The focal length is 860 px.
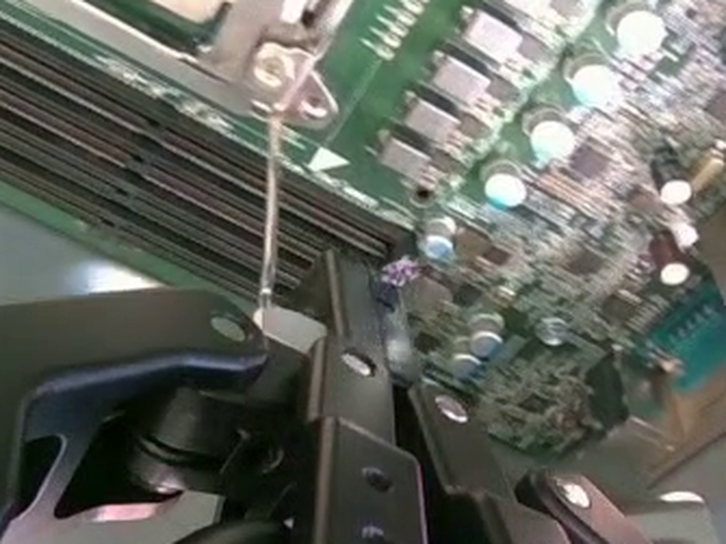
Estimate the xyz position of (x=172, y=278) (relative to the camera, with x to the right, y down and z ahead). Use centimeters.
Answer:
(-5.0, 0.2, 22.1)

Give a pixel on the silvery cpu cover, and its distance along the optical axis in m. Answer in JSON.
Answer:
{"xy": [284, 3], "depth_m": 0.173}

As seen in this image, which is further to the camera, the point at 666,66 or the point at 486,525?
the point at 666,66

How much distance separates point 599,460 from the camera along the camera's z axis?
0.764 feet

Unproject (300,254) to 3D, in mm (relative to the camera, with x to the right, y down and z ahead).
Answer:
(-16, -4, 213)

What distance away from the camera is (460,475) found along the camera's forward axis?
108 millimetres

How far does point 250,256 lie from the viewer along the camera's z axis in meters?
0.215

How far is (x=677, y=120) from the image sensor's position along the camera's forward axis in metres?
0.192

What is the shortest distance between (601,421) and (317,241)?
8.4cm

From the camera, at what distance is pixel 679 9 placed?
17.8 centimetres

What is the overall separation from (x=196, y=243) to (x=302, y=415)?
4.69 inches

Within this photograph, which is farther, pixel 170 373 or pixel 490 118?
pixel 490 118

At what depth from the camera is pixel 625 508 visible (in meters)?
0.205

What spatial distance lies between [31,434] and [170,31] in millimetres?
116

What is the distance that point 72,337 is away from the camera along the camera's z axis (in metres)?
0.093

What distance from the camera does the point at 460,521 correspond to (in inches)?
3.86

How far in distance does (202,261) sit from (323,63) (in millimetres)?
60

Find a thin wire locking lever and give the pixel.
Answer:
(274, 191)

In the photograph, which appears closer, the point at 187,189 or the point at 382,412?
the point at 382,412
